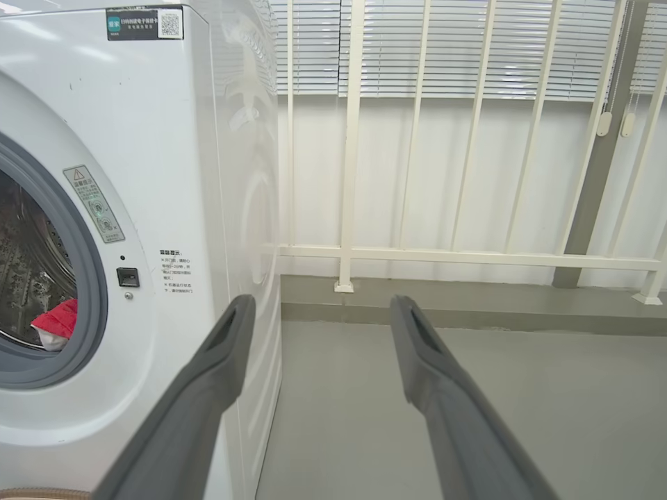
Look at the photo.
farther from viewpoint the spot at (487, 376) vs the spot at (411, 269):
the spot at (411, 269)
Euclidean distance the spot at (121, 278) to the spot at (597, 341):
129.0 centimeters
more distant: the spot at (597, 341) or the spot at (121, 278):
the spot at (597, 341)
